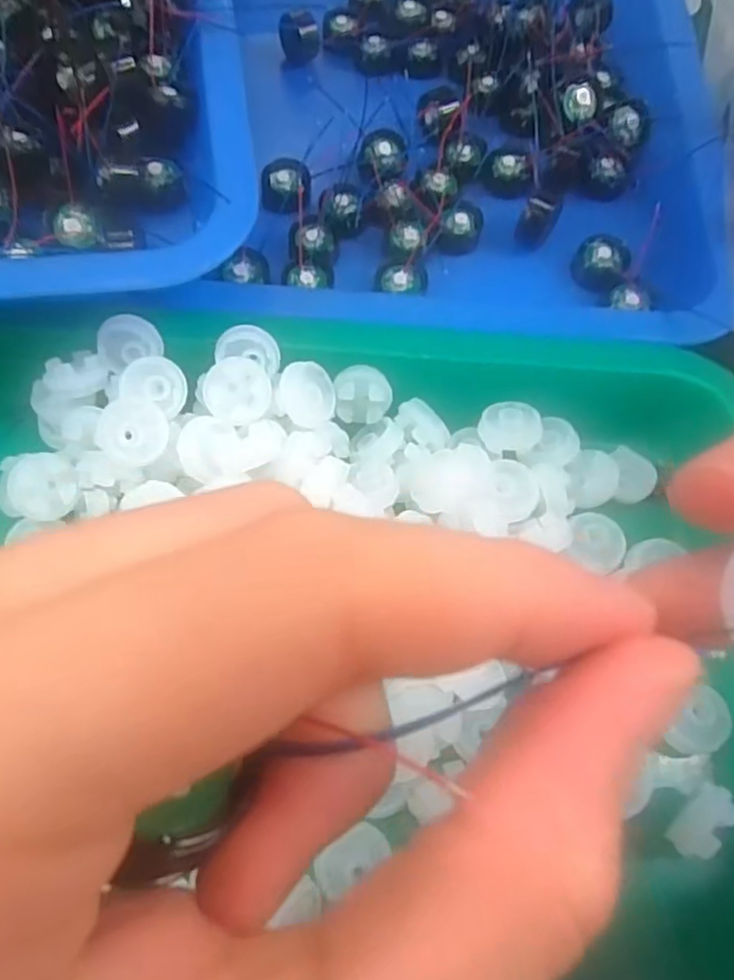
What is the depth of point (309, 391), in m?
0.222
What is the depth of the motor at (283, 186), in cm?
29.7
